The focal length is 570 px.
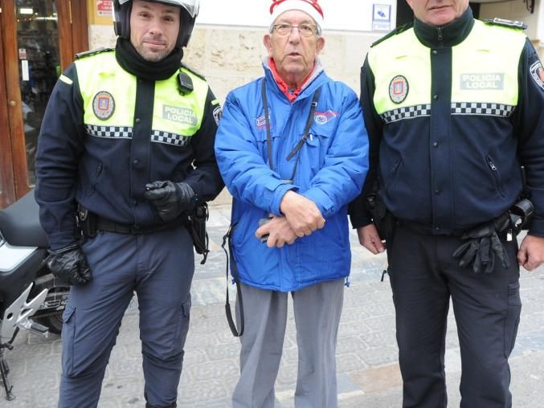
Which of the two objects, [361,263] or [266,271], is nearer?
[266,271]

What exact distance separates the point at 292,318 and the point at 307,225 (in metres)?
2.04

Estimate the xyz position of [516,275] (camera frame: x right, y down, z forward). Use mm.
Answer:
(990, 291, 2307)

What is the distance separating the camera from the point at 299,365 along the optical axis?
8.67ft

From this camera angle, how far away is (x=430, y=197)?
2238mm

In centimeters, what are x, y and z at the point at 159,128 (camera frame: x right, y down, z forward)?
(-47, -32, 237)

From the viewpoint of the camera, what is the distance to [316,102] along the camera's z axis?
2.42m

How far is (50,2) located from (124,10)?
189 inches

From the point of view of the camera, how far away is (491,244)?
7.19 feet

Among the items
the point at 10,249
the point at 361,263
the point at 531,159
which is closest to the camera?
the point at 531,159

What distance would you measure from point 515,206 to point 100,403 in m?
2.30

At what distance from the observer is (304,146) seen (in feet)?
7.85

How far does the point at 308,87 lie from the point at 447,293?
1.06 m

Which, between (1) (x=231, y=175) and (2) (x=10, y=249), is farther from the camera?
(2) (x=10, y=249)

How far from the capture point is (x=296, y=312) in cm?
258

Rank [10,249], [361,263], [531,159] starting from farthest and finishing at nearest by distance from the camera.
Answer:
[361,263]
[10,249]
[531,159]

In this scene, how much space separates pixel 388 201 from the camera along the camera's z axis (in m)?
2.39

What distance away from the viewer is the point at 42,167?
2.32 m

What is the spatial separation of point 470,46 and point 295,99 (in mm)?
730

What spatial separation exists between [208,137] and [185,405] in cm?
148

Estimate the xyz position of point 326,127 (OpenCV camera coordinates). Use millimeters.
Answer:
(231, -324, 2393)

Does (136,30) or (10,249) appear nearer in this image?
(136,30)

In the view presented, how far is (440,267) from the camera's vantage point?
7.65 ft
